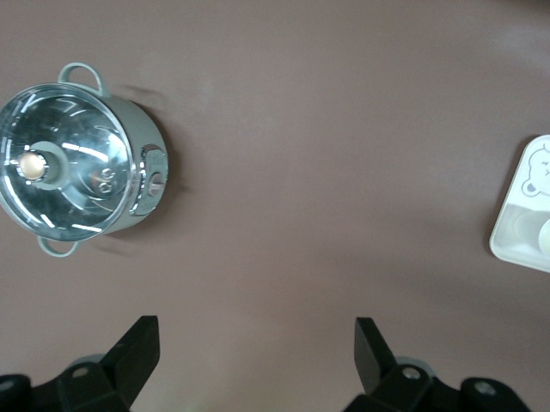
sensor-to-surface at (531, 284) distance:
23 inches
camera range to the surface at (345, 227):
24 inches
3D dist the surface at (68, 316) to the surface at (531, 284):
36 inches
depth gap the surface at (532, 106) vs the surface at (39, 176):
4 inches
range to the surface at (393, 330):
25 inches
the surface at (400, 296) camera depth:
24 inches
